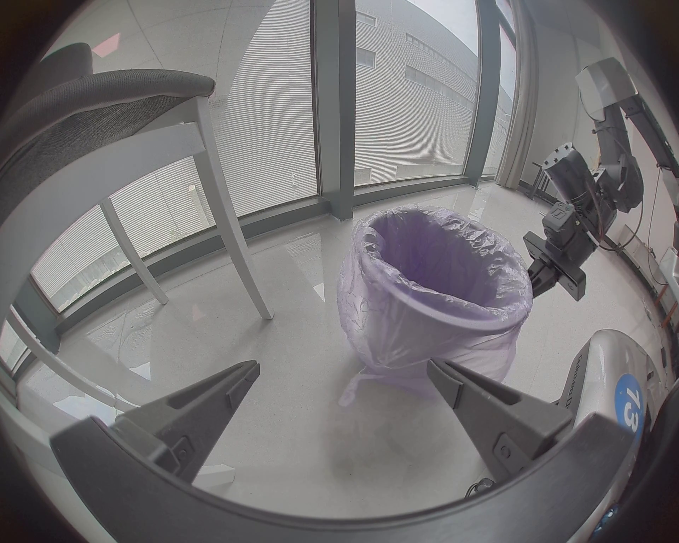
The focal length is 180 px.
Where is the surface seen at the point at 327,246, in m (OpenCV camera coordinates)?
(-0.038, -0.084, 0.594)

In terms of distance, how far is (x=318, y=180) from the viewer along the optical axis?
71.3 centimetres

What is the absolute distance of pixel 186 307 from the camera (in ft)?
1.327

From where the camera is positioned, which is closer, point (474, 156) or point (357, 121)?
point (357, 121)

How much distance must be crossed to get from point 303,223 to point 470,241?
1.957 feet

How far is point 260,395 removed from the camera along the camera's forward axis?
0.271 meters

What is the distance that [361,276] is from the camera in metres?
0.171

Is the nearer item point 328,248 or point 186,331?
point 186,331

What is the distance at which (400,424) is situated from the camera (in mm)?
239

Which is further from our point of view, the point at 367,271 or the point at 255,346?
the point at 255,346

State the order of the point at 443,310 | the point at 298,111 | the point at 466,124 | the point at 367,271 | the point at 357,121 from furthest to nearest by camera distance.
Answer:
the point at 466,124
the point at 357,121
the point at 298,111
the point at 367,271
the point at 443,310

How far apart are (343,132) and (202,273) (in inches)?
25.35

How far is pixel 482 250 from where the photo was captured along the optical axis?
8.73 inches

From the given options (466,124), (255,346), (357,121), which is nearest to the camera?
(255,346)

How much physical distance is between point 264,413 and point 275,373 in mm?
75

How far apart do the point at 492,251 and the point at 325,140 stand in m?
0.632

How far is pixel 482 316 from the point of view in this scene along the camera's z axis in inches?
4.42

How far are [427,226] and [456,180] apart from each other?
136.7 cm

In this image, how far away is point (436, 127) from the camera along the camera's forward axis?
875 millimetres

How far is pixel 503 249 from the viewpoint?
190 mm

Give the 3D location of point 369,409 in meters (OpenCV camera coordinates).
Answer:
(0.051, 0.230, 0.263)

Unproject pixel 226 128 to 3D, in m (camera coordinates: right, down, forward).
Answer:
(-0.363, -0.462, 0.432)

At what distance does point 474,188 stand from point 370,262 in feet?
5.593
